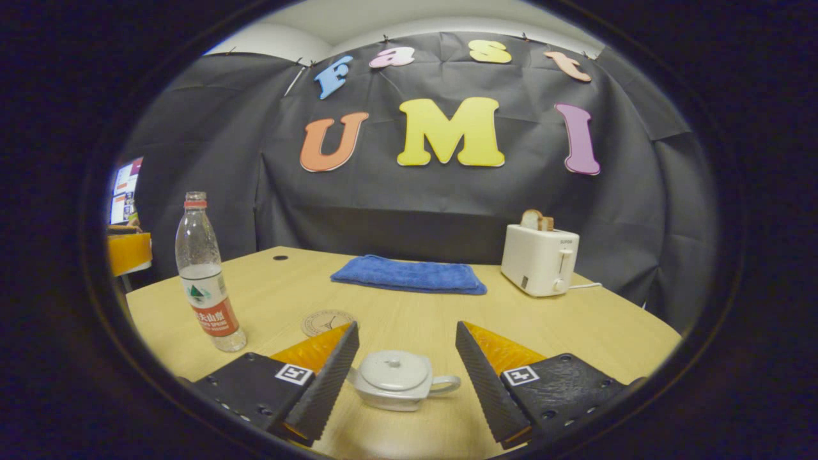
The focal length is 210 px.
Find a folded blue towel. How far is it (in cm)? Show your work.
Position in the image: (409, 275)
Opposite edges: (341, 268), (481, 282)
Span in the image = sqrt((481 - 341)**2 + (282 - 268)**2) = 141 px
Physical span ~ 33.3 cm
Distance = focal length * physical span / span in the image = 210 * 33.3 / 141 = 49.6 cm
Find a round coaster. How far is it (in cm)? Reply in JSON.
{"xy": [326, 321], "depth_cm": 29.4}
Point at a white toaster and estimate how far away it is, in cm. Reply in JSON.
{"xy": [540, 259], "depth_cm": 38.5}
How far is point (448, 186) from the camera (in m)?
0.613
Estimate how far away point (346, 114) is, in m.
0.655
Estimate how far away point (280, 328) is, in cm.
25.6
